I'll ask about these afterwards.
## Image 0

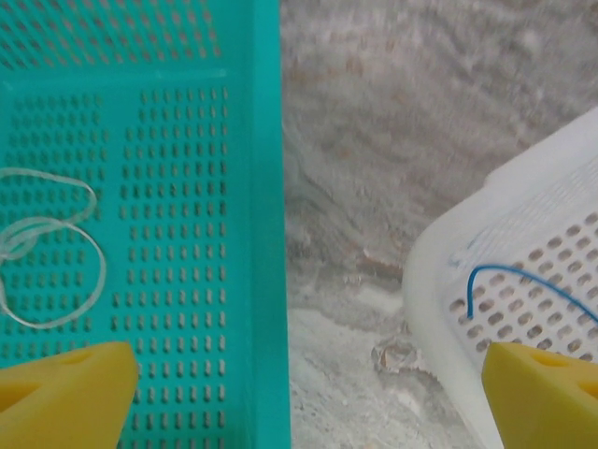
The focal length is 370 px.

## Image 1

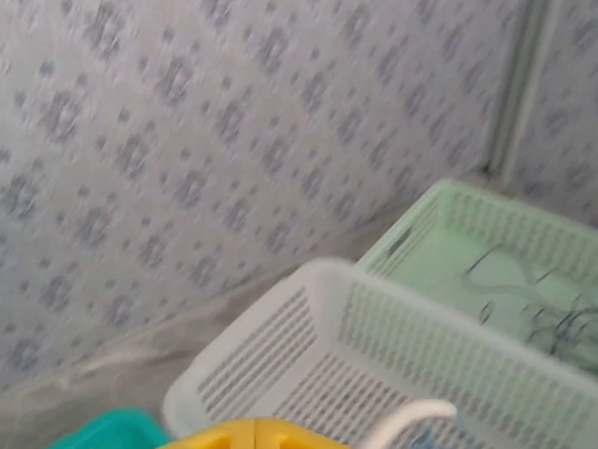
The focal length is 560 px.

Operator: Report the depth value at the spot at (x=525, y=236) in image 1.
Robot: That's 73.7 centimeters.
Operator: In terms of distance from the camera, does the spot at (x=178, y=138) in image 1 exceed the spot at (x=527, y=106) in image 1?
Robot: no
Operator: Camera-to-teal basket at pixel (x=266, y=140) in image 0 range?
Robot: Its depth is about 15.6 centimeters.
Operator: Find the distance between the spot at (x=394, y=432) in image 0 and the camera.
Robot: It's roughly 22.3 centimeters from the lens.
